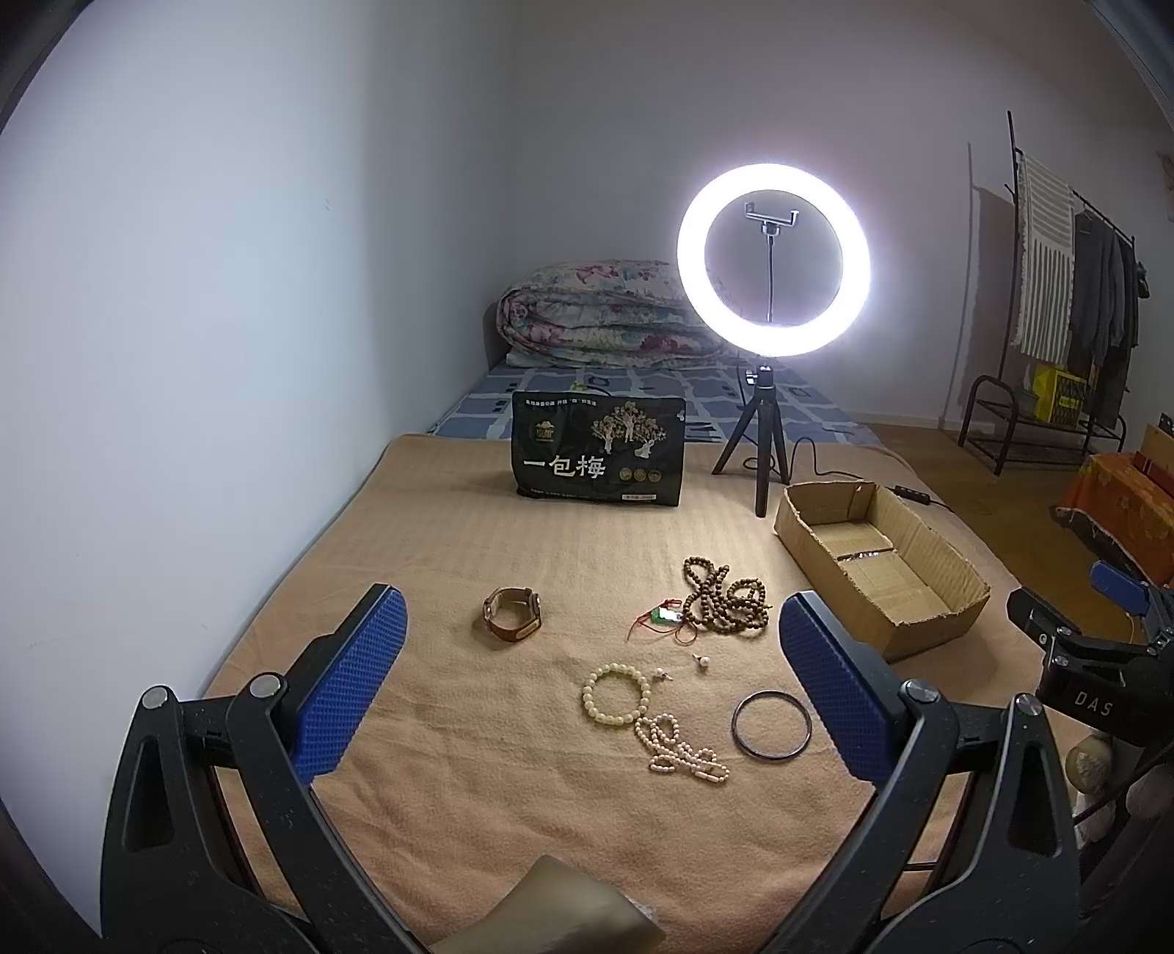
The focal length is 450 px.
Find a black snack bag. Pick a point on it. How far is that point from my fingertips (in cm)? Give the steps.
Where the fingertips would meet: at (588, 580), depth ~ 13.1 cm
Black snack bag: at (580, 445), depth ~ 61.5 cm
Ahead = object depth - fingertip depth = 61.5 - 13.1 = 48.4 cm
Right of the fingertips ~ -1.1 cm
Down from the fingertips ~ -5.8 cm
Total distance = sqrt(ahead**2 + right**2 + down**2) = sqrt(48.4**2 + (-1.1)**2 + (-5.8)**2) = 48.8 cm
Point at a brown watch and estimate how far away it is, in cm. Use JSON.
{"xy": [511, 594], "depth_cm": 43.8}
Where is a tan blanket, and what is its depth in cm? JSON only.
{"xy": [475, 766], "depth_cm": 27.7}
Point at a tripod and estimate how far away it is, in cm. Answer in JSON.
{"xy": [764, 402], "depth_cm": 59.9}
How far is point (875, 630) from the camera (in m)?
0.329
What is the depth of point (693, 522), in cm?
58.4
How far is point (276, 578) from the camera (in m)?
0.443
